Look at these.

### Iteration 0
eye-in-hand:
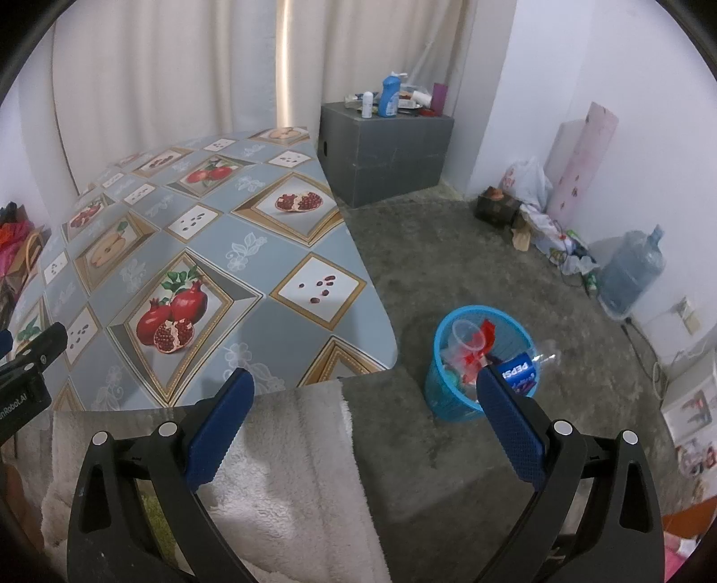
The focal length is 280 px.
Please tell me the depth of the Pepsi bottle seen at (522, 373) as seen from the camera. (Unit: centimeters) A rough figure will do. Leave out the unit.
44


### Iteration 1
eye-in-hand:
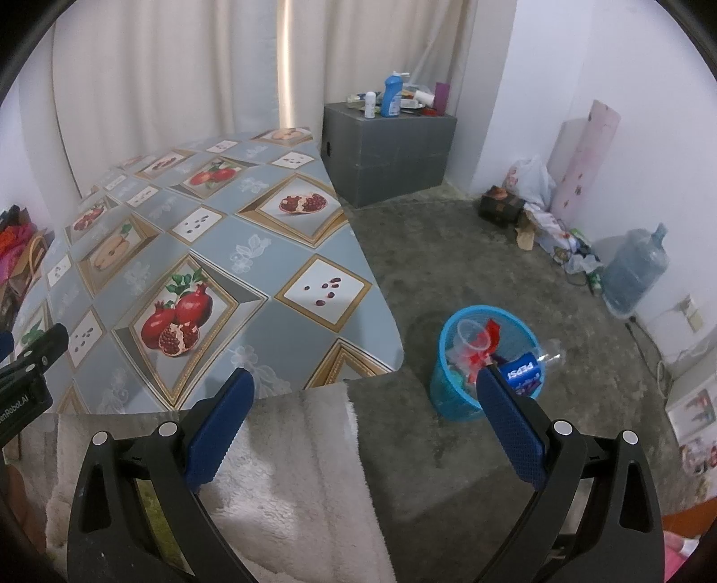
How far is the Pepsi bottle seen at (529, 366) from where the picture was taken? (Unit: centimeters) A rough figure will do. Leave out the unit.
44

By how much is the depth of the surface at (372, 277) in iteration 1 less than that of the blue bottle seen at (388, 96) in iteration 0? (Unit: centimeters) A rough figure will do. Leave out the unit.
56

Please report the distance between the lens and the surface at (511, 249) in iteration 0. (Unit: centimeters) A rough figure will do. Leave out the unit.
107

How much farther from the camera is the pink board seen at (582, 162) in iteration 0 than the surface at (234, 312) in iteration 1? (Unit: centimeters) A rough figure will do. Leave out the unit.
66

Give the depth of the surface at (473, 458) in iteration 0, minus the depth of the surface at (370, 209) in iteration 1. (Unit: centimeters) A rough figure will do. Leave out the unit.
-55

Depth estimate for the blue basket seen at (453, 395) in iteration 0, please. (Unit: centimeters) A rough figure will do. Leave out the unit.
45

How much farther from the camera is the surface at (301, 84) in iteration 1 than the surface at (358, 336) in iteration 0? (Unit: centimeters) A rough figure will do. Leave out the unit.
62

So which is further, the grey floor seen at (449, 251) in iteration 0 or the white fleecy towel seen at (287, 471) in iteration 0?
grey floor

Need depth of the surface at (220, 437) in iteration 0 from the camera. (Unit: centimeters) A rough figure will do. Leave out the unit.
7

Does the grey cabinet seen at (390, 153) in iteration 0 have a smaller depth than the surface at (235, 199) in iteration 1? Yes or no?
No.

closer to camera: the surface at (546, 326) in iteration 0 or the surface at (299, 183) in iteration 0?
surface at (299, 183) in iteration 0

